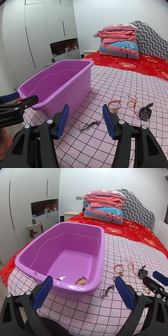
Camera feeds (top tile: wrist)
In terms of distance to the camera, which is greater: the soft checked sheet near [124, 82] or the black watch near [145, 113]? soft checked sheet
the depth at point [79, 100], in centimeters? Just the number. 37.9
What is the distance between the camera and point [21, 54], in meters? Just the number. 1.124
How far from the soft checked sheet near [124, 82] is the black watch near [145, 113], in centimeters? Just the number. 30.9
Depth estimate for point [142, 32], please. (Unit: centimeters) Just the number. 104.3
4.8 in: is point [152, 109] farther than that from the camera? Yes
